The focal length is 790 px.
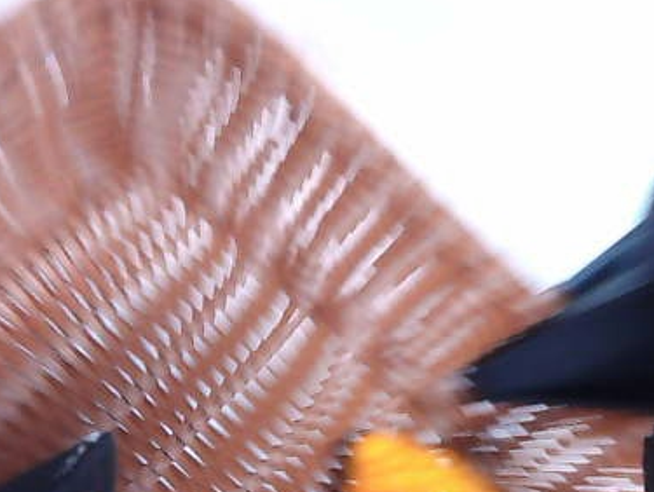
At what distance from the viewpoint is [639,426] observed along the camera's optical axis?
0.238 metres

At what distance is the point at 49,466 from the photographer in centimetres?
9.9

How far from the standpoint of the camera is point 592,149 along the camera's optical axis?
0.504m

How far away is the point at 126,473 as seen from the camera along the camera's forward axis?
0.758 feet

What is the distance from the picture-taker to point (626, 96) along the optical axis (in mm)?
534

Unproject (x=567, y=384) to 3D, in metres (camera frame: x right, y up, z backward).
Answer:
(0.066, -0.038, -0.213)

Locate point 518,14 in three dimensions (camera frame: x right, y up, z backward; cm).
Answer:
(13.2, 15.9, -55.0)

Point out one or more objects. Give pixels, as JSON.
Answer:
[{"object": "basket", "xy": [128, 314]}]

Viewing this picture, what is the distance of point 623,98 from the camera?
0.534 metres

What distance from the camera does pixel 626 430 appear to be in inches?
9.44

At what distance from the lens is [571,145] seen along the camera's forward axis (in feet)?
1.649
